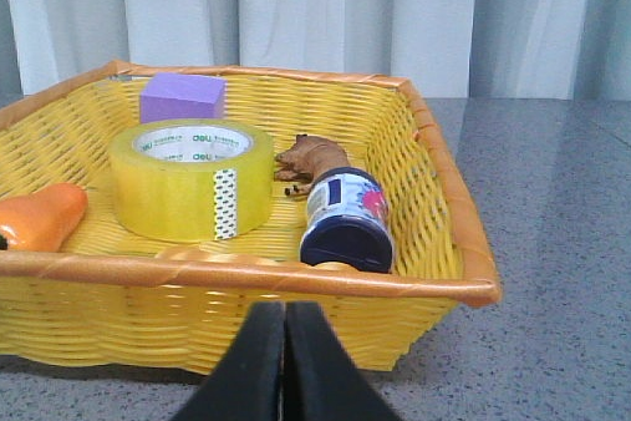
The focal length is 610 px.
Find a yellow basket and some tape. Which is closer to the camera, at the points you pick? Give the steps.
Yellow basket: pixel (101, 302), depth ≈ 23.2 cm
Tape: pixel (192, 179), depth ≈ 36.7 cm
Comparison: 23.2 < 36.7
Closer: yellow basket
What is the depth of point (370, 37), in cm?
73.3
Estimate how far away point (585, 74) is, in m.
0.751
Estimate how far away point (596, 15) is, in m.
0.717
